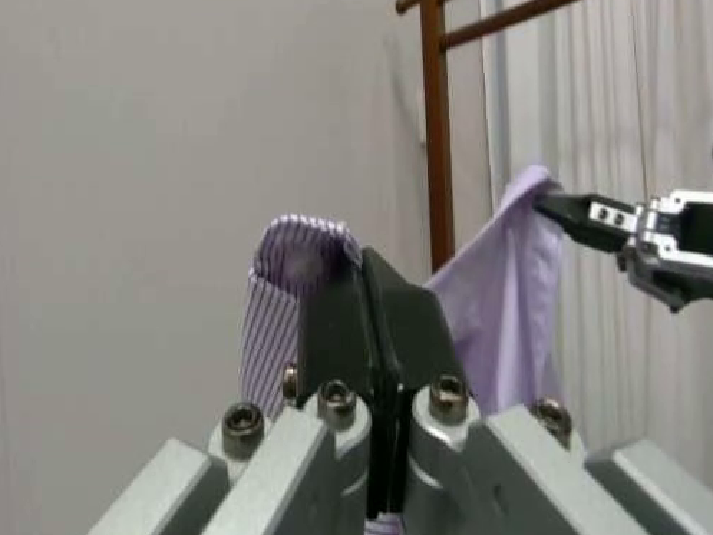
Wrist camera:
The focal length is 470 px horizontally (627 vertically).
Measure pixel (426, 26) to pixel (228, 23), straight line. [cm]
39.6
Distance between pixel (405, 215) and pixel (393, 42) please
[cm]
28.1
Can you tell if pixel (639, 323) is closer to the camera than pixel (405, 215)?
no
